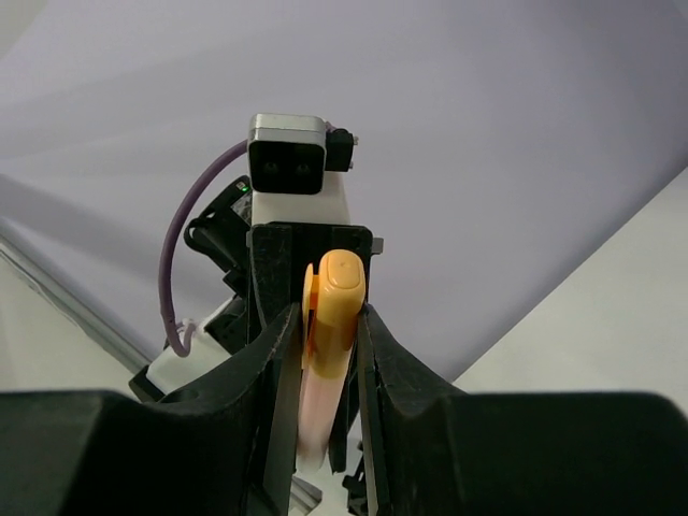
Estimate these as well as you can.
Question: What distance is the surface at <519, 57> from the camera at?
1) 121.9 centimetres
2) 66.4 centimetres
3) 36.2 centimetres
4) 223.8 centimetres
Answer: 2

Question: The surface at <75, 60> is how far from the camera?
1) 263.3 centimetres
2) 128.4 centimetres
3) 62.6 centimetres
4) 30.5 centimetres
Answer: 3

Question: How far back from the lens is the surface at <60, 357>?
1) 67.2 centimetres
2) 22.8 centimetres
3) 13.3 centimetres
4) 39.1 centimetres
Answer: 1

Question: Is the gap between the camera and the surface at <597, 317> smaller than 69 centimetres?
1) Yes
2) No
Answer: 1

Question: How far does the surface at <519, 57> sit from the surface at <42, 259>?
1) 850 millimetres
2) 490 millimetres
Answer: 1

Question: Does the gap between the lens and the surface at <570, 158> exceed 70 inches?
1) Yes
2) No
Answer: 2

